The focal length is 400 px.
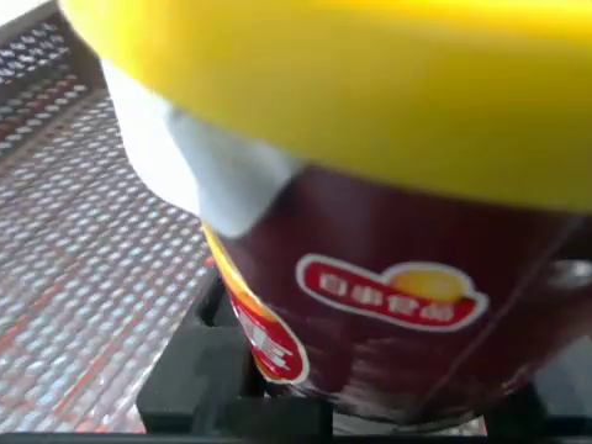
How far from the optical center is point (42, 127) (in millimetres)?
384

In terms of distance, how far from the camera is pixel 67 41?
37.9cm

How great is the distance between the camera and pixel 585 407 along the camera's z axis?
0.07 m

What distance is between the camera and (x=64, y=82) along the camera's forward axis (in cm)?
39.2

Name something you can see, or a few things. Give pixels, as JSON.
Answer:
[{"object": "can", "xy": [417, 307]}]

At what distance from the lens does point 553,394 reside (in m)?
0.07

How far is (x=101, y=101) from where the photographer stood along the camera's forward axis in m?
0.41

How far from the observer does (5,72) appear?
35.5 cm
